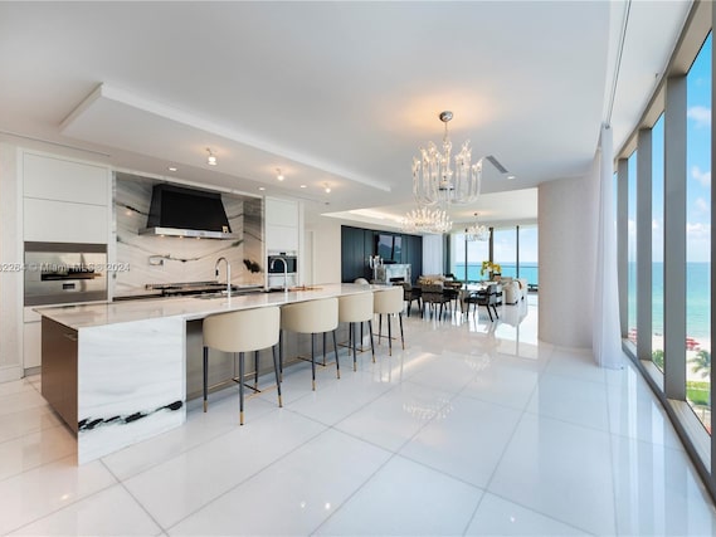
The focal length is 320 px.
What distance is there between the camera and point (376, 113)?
8.83 feet

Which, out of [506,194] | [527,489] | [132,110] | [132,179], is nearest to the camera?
[527,489]

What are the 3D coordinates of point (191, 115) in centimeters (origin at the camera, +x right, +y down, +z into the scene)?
(-140, -131, 275)

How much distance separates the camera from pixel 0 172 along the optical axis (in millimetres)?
3476

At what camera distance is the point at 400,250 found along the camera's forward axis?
492 inches

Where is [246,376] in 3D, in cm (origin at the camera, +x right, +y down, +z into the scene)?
(-114, 111, 329)

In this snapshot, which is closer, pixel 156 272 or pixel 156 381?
pixel 156 381

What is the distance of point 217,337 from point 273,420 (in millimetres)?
803

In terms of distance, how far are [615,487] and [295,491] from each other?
179cm

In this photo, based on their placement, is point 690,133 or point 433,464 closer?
point 433,464

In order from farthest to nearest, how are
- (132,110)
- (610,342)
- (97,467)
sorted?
1. (610,342)
2. (132,110)
3. (97,467)

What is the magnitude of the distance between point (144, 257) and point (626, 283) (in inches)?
279

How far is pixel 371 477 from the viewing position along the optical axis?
1.85 meters

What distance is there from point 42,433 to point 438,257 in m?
13.3

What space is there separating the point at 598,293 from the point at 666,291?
53.6 inches

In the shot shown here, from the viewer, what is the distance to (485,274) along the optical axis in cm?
986

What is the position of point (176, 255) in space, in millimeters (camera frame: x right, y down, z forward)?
(-2957, -209, 5324)

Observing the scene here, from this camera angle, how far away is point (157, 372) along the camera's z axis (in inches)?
93.6

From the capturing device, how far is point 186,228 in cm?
489

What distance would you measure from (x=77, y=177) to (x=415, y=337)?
5.01 m

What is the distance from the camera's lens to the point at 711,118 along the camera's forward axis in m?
1.58

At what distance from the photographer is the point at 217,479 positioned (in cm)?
186

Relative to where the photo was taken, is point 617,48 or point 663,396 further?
point 663,396
